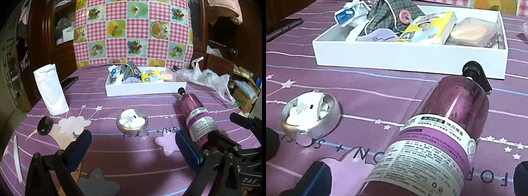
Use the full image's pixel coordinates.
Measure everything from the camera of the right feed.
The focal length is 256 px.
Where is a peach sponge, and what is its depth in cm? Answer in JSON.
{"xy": [468, 32], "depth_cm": 34.3}
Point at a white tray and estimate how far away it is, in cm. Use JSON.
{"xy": [407, 62], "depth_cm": 32.4}
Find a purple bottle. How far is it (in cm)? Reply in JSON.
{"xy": [433, 150], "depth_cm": 14.4}
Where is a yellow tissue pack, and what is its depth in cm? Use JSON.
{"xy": [431, 25], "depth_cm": 34.6}
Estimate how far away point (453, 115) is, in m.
0.174
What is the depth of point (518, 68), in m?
0.334
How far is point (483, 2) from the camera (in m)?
0.578
